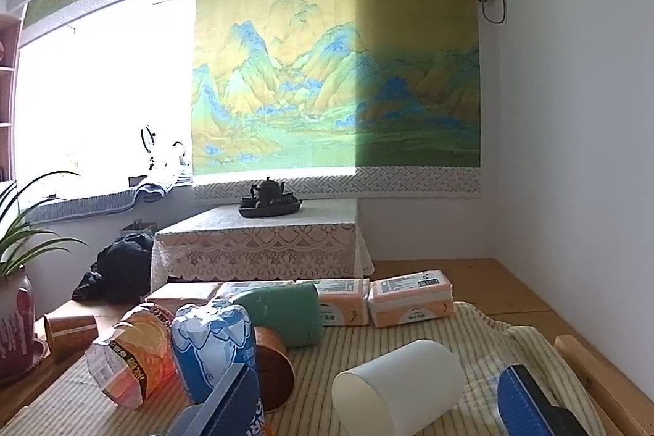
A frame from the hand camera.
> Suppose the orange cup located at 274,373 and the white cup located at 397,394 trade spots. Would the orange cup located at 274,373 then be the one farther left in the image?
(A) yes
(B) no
(B)
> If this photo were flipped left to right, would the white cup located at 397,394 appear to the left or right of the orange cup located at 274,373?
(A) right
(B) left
(B)
